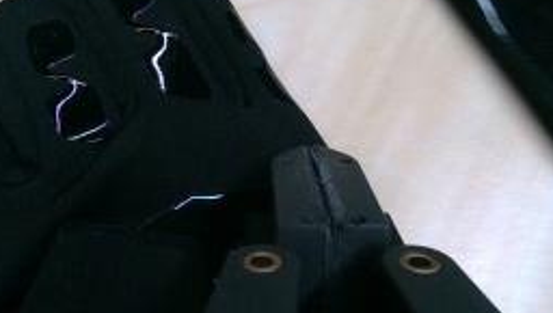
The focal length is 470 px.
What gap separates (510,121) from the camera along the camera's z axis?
0.448ft

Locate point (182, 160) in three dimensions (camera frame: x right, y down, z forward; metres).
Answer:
(-0.018, 0.001, 0.088)

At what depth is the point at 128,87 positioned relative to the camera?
0.103m

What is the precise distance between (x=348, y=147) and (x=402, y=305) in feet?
0.222

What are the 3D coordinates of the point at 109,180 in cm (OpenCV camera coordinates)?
(-3.0, 0.4, 8.3)

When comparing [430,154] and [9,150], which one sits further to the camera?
[430,154]

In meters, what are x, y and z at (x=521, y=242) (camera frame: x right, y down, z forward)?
(0.064, 0.022, 0.122)

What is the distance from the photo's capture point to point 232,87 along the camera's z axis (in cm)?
9.7

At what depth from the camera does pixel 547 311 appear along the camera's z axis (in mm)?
116

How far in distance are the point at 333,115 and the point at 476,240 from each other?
0.049 m

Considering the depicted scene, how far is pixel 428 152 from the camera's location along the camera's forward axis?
12.9 centimetres

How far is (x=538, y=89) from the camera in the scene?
0.136 m

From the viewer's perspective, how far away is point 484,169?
12.9 centimetres

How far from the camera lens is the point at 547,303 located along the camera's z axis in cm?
11.6

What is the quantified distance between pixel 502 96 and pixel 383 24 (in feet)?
0.136

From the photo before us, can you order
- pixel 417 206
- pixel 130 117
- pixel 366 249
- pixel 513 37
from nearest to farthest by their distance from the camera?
pixel 366 249
pixel 130 117
pixel 417 206
pixel 513 37

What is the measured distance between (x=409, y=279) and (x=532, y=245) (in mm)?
74

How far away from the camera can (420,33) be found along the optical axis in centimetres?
14.6

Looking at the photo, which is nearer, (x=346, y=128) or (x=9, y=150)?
(x=9, y=150)

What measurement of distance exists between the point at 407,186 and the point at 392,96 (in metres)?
0.028

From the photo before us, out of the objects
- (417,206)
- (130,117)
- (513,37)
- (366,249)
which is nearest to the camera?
(366,249)

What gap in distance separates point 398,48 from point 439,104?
0.021 metres

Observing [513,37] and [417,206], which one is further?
[513,37]
